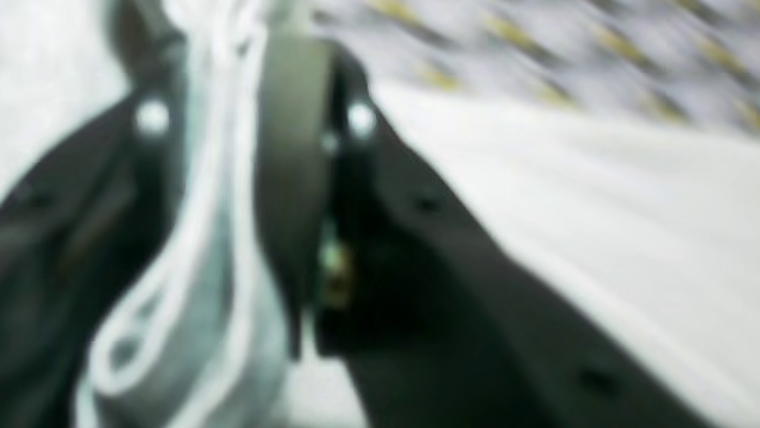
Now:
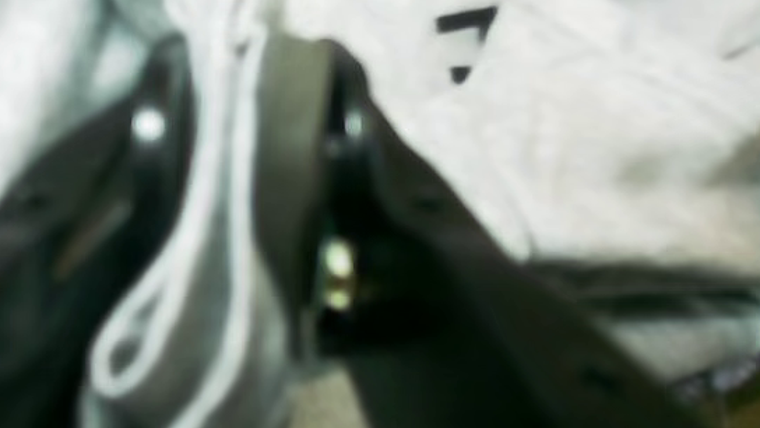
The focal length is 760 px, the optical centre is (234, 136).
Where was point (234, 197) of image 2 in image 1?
moved
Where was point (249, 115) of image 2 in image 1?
moved
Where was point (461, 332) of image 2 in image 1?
on the gripper
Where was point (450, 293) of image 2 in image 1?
on the gripper
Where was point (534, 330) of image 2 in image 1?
on the gripper
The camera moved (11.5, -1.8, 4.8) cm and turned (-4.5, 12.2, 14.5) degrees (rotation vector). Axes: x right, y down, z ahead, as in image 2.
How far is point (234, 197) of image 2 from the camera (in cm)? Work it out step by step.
Match in image 1: it moved, so can't triangulate
Estimated depth ≈ 9.4 cm
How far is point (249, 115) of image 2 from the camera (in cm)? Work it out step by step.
Match in image 1: it moved, so can't triangulate
Estimated depth ≈ 9.9 cm
